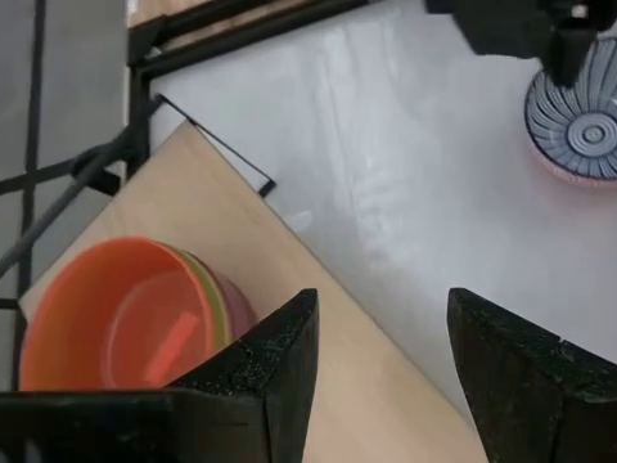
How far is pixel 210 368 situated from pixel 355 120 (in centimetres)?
41.1

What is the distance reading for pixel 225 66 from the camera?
21.12 inches

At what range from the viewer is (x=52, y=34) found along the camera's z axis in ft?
7.015

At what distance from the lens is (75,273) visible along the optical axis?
247 mm

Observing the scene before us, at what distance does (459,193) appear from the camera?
38.3cm

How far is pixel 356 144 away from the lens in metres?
0.438

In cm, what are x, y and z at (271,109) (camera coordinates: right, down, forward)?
(-4.2, -14.2, 49.2)

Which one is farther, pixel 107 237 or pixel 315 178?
pixel 315 178

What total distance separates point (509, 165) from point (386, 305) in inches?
6.85

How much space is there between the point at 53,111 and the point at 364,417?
2.208 m

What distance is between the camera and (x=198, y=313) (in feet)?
0.833

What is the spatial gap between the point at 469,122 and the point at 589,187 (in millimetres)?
123

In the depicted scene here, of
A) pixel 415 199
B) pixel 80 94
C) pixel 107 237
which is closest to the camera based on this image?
pixel 107 237

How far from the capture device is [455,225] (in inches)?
14.86

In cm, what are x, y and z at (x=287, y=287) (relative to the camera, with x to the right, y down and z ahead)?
(-1.3, 3.5, 26.2)

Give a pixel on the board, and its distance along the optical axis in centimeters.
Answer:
[374,367], 23.2 centimeters

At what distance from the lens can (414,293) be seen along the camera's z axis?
377 mm

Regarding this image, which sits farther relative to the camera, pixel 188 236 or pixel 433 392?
pixel 188 236
